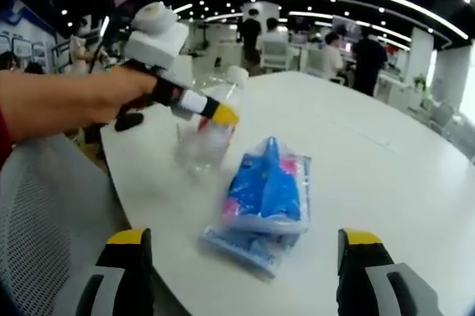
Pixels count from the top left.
Carrying the blue plastic pack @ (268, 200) to the black mouse means a horizontal move to the left in the frame.
The way the black mouse must go, vertically in the frame, to land at the blue plastic pack is down.
The black mouse is placed, relative to the bottle, to the left in this shot.
Along the image's vertical axis, the blue plastic pack is displaced from the bottle in this direction: down.
Pushing the black mouse to the bottle moves it, in depth from the camera, closer
Distance to the camera of the blue plastic pack, compared with the black mouse: closer.
